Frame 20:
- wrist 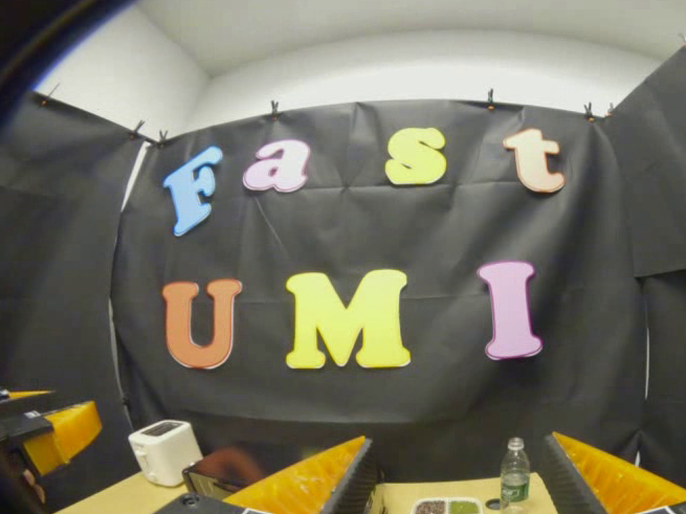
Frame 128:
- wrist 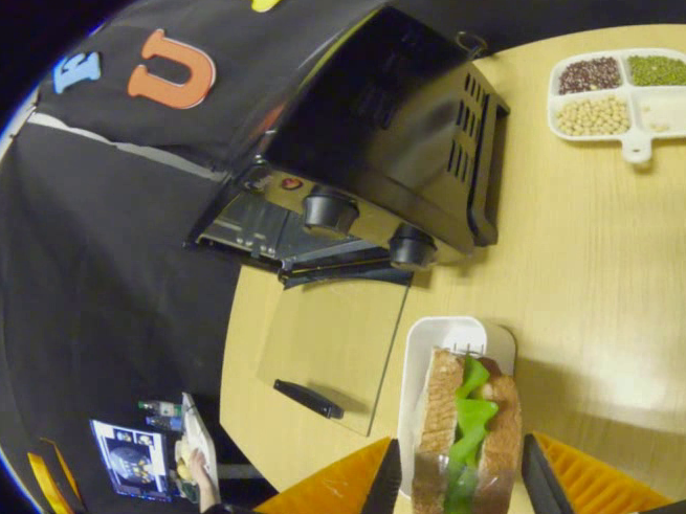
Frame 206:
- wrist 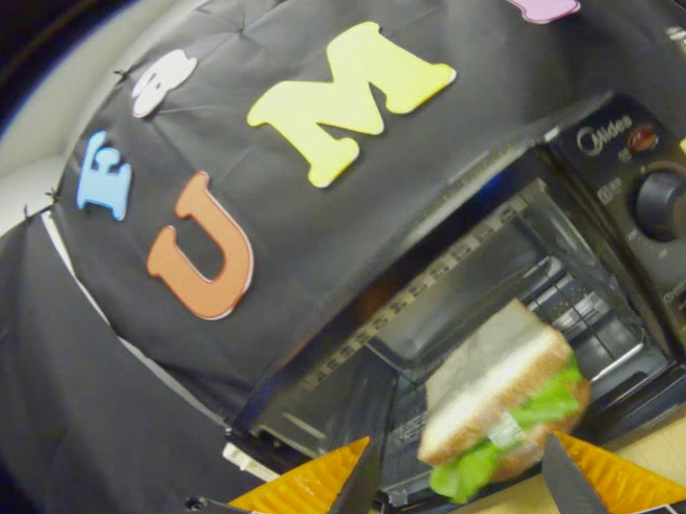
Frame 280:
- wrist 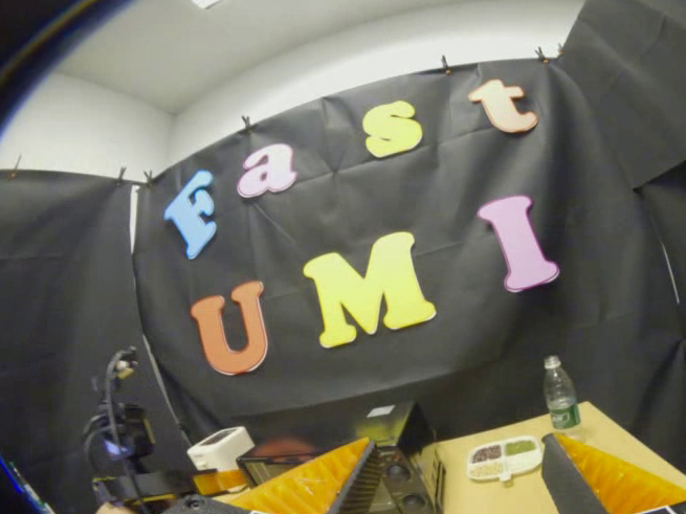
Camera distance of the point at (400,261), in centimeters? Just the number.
96.4
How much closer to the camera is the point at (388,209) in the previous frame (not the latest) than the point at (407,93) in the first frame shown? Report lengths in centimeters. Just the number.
61.7
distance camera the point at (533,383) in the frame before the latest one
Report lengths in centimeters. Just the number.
16.1
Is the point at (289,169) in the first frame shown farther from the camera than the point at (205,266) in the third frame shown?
Yes.
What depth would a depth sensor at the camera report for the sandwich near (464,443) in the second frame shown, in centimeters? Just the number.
9.0
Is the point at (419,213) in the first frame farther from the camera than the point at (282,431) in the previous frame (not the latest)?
Yes.
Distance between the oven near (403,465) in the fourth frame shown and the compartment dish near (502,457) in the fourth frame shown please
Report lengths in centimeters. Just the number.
27.4
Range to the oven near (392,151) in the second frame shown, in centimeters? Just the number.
20.3
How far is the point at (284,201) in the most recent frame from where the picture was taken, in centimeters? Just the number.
113.0
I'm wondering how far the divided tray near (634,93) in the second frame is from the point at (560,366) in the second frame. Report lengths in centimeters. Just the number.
27.2
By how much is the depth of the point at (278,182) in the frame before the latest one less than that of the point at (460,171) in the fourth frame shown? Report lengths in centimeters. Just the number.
31.3
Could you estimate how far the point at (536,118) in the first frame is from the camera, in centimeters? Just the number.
100.4
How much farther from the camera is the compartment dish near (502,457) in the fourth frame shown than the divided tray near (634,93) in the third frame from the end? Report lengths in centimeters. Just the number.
34.1
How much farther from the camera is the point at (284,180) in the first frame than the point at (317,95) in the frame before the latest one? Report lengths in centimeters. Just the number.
50.3
